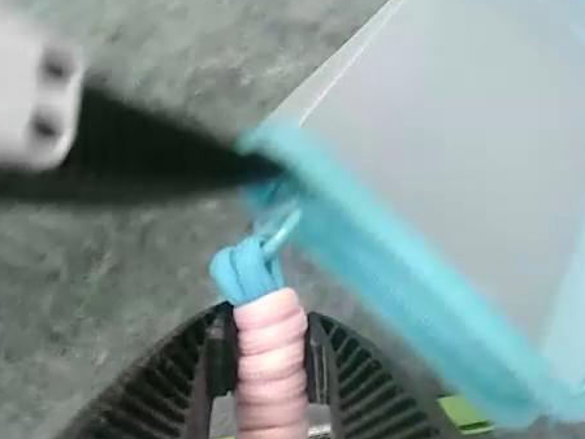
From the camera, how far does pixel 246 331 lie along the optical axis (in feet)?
0.430

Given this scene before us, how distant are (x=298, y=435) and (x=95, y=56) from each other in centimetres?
18.9

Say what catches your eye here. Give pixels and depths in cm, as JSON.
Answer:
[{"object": "pink sleeve", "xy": [269, 403], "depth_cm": 12.5}]

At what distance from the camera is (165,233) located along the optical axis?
0.778 ft

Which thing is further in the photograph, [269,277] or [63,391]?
[63,391]

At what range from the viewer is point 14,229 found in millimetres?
230

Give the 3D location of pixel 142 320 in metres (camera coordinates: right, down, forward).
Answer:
(-0.058, 0.039, 0.228)

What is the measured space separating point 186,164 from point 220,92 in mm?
139

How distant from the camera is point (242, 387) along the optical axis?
0.419ft

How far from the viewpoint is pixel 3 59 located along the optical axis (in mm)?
90

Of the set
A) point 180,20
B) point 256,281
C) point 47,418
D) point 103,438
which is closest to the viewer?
point 103,438

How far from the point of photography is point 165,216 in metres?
0.239

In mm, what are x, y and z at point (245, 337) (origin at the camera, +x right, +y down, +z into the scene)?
(-11, 26, 131)

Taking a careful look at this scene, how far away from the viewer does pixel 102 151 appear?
0.108m

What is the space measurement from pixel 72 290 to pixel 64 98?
145 millimetres

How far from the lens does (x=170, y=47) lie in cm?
25.6

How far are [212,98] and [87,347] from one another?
113mm

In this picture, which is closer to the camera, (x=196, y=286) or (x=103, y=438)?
(x=103, y=438)
